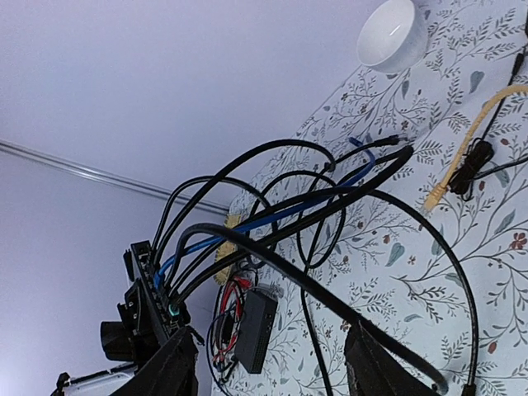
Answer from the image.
Operator: does the gripper need to shift right to line up with the yellow plug at (435,195)
Answer yes or no.
Robot: Yes
Operator: The yellow plug at (435,195): still ahead of the fingertips after they advance 0.1m in the direction they face? Answer yes or no.
Robot: Yes
